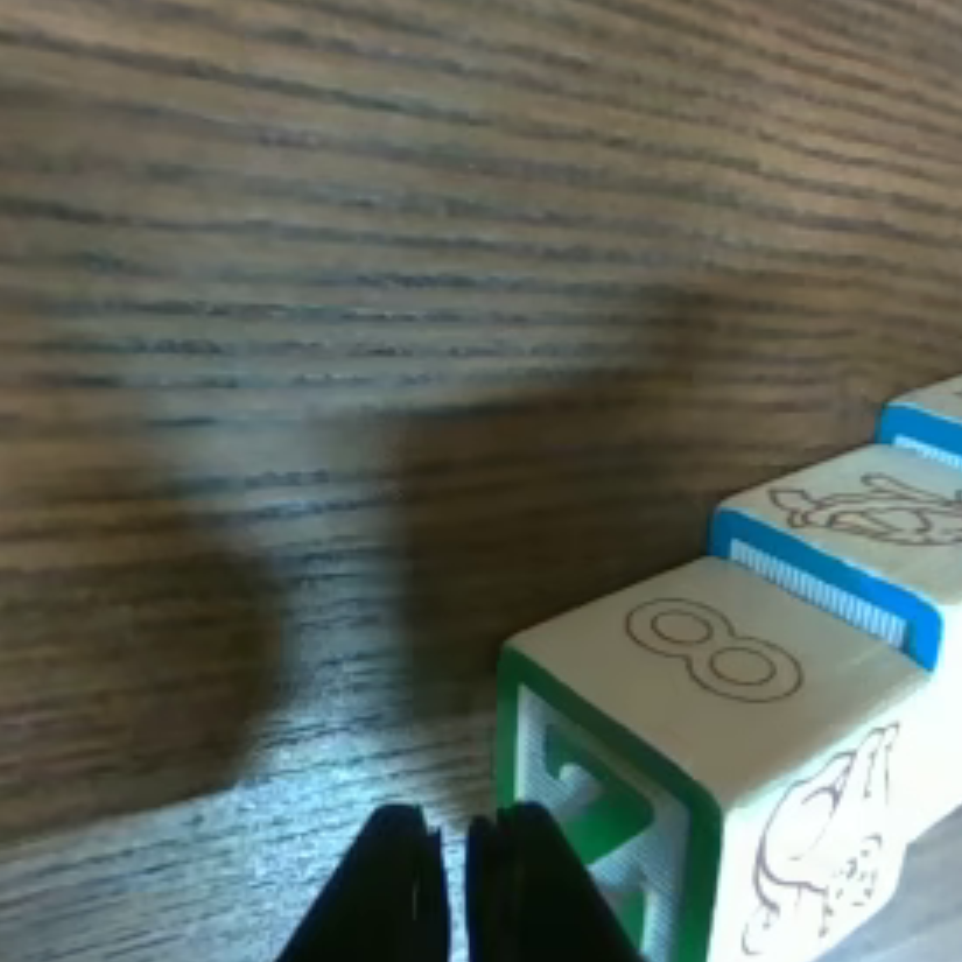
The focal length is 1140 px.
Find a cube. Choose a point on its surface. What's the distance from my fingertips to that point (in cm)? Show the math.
Where the fingertips would meet: at (462, 863), depth ~ 9.5 cm
Cube: at (704, 708), depth ~ 10.0 cm
Ahead = object depth - fingertip depth = 10.0 - 9.5 = 0.5 cm
Right of the fingertips ~ 2.1 cm
Down from the fingertips ~ -1.2 cm
Straight-line distance = sqrt(ahead**2 + right**2 + down**2) = sqrt(0.5**2 + 2.1**2 + (-1.2)**2) = 2.5 cm
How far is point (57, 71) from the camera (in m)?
0.07
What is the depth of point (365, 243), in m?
0.09
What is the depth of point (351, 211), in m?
0.09
